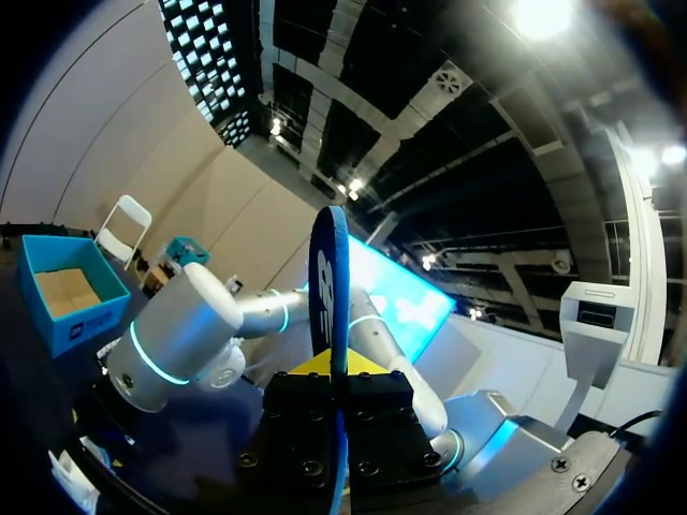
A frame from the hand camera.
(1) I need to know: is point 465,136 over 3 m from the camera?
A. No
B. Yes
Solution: B.
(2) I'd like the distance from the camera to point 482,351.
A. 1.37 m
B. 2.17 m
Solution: B.
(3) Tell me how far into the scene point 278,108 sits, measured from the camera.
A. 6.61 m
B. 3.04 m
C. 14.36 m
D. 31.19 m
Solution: A.
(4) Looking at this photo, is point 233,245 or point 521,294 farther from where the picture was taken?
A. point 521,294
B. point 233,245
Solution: A.
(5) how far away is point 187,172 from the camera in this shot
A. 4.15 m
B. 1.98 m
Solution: B.
